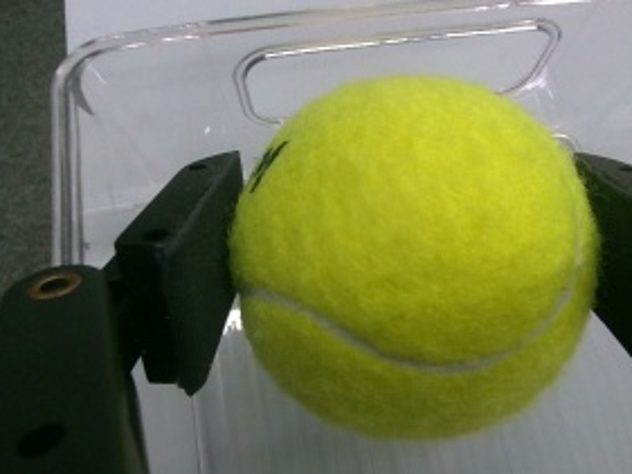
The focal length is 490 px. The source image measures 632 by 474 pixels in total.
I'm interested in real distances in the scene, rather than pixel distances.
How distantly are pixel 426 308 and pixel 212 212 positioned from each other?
43 millimetres

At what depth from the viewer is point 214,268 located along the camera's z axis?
93mm

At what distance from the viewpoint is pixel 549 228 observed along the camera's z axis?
7.6 centimetres

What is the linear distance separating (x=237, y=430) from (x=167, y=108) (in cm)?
9.4

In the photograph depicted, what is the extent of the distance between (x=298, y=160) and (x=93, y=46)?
5.5 centimetres

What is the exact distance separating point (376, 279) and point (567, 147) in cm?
14.4

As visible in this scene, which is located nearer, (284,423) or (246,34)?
(246,34)

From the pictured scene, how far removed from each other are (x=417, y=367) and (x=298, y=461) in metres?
0.085

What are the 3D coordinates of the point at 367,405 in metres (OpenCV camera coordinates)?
(0.009, 0.028, 0.082)

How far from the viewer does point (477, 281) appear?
0.238 ft

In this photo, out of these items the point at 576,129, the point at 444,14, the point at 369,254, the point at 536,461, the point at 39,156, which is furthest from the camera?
the point at 39,156

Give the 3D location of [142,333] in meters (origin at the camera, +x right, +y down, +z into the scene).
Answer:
(-0.028, 0.016, 0.083)

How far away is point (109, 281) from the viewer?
81 mm

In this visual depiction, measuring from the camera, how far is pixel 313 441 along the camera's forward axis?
5.76 inches

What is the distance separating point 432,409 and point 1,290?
0.962m

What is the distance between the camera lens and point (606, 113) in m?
0.184

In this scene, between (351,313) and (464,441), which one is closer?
(351,313)

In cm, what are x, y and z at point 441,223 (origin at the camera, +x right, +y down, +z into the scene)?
(1.9, -0.2, 7.3)

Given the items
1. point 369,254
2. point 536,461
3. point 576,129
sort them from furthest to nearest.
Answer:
1. point 576,129
2. point 536,461
3. point 369,254

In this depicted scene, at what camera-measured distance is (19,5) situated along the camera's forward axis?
3.501ft

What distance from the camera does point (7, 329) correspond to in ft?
0.229

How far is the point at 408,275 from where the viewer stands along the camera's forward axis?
74mm
